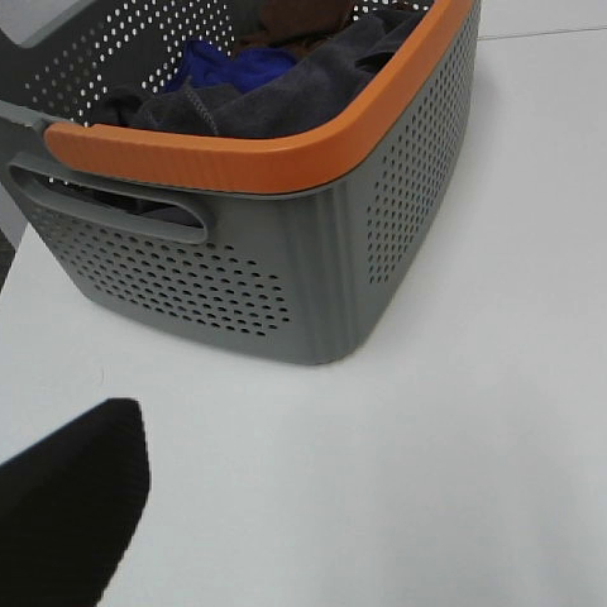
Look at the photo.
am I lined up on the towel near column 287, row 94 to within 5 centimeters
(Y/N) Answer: N
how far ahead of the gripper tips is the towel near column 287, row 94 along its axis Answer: Looks like 42.2 centimeters.
